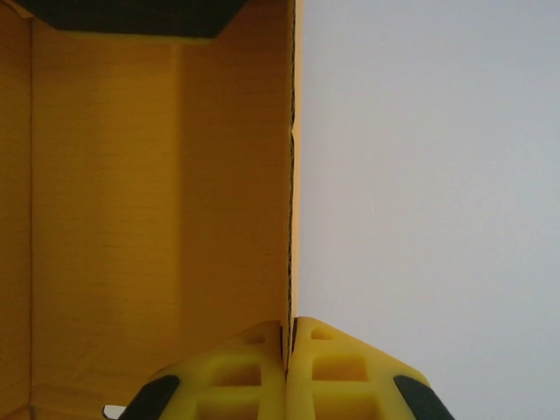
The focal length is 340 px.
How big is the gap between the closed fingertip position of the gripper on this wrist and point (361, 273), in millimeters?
379

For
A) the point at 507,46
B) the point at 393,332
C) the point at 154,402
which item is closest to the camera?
the point at 154,402

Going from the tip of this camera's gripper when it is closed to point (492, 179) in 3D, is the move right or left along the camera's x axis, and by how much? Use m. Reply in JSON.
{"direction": "right", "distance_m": 0.235}

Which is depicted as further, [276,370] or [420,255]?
[420,255]

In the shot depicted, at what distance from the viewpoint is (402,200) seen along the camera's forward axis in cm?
43.3

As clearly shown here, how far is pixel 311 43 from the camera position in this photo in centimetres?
45.8

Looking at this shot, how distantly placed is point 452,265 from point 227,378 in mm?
393

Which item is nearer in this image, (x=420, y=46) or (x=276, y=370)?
(x=276, y=370)

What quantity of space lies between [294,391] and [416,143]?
0.42 meters

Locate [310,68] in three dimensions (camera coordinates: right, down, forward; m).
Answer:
(0.038, -0.190, 0.459)

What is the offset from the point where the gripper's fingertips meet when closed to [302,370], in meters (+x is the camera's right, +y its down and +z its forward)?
(0.003, -0.004, -0.027)

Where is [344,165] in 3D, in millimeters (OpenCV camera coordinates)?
(83, -58, 456)

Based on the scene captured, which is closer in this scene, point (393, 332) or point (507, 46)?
point (507, 46)

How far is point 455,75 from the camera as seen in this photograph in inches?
15.78

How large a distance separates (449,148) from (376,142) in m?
0.09

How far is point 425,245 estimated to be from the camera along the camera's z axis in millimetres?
420

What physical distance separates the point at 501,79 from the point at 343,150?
0.633 ft

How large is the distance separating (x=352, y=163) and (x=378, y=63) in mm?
132

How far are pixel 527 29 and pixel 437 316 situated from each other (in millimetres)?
333

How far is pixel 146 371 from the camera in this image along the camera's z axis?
0.514ft

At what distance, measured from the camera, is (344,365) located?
0.234 ft

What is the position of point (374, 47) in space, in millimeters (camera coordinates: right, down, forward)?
(120, -209, 439)

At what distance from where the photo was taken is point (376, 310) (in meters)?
0.45

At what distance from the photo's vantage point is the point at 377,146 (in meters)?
0.44

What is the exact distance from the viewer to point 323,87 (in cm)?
45.8

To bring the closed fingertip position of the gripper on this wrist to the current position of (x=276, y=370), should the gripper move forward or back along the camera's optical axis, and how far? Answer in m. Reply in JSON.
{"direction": "back", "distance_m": 0.028}

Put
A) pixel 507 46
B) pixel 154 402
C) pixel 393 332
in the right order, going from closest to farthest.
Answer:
1. pixel 154 402
2. pixel 507 46
3. pixel 393 332
